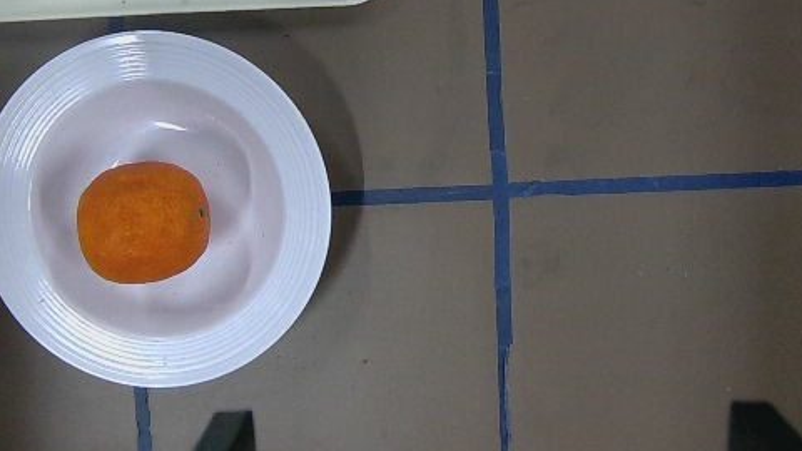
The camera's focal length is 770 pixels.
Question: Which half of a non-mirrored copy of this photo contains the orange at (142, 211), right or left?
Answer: left

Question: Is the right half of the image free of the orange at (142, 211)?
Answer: yes

